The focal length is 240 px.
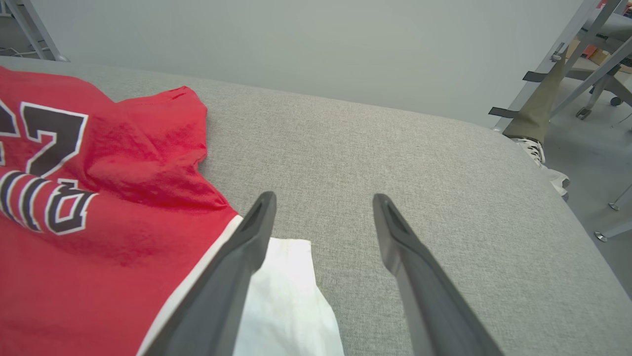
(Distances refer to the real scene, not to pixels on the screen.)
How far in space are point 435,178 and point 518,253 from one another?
0.325 ft

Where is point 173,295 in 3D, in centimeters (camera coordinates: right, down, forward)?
(-8.7, 7.2, 14.6)

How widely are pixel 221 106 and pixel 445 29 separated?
45.4 cm

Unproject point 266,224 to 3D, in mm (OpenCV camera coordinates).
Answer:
(-18, 17, 90)

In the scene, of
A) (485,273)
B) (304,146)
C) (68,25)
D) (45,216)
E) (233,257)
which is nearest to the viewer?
(233,257)

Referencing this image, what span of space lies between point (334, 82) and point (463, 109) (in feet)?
1.045

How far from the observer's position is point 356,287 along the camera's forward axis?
171 millimetres

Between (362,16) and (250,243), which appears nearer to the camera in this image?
(250,243)

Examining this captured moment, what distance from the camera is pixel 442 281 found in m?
0.066

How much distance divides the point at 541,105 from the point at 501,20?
12.82 inches

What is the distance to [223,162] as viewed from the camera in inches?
9.25

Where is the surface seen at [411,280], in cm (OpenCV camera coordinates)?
(2.8, 3.0, 7.0)

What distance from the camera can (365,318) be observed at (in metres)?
0.159

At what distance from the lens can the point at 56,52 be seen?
0.615 metres

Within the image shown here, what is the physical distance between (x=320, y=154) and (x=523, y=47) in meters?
0.519

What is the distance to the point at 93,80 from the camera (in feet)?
1.056

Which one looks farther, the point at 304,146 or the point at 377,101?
the point at 377,101

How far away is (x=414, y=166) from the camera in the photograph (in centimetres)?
27.0

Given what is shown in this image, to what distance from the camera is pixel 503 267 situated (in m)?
0.201

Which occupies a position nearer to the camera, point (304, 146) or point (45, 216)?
point (45, 216)

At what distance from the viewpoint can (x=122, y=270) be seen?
0.152m

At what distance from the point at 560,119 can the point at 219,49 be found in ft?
5.738

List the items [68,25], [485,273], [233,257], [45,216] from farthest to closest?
[68,25]
[485,273]
[45,216]
[233,257]
